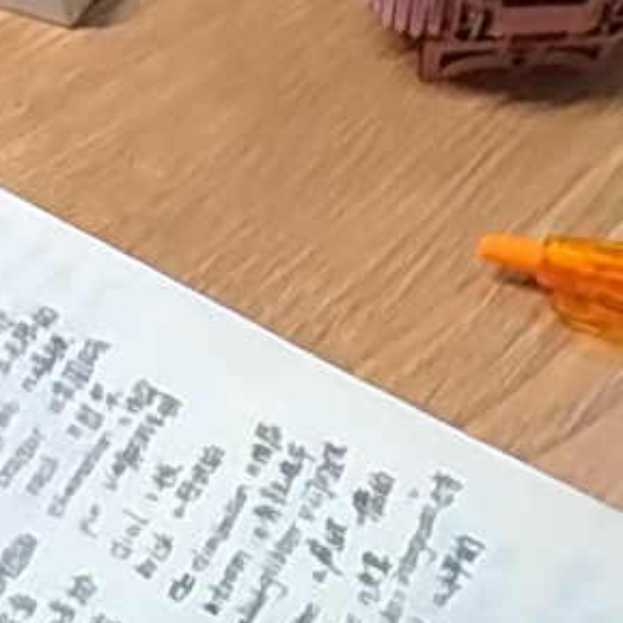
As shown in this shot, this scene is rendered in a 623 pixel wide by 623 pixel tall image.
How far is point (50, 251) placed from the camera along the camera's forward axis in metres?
0.235

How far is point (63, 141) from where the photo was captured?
0.888ft

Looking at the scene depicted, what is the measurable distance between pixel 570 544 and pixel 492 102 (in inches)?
4.44

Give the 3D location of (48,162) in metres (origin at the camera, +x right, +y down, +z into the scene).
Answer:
(-0.053, -0.030, 0.266)

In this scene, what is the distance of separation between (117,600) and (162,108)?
0.390 feet

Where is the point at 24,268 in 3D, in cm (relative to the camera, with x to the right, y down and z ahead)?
(-5.1, -0.8, 23.3)

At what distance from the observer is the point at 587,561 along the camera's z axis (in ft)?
0.663

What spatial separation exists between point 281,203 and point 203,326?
0.044 metres

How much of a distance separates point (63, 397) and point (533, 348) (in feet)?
0.279

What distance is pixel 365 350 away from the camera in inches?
9.45

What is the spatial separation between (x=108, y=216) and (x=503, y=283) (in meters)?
0.078

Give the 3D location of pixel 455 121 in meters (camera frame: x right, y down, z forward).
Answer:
(0.030, -0.040, 0.279)

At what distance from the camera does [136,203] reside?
0.261 metres

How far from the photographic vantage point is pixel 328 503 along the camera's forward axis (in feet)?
0.684

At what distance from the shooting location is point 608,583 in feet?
0.657

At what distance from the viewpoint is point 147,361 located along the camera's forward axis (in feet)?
0.730

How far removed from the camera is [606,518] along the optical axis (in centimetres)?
20.6

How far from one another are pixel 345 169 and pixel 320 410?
69 mm
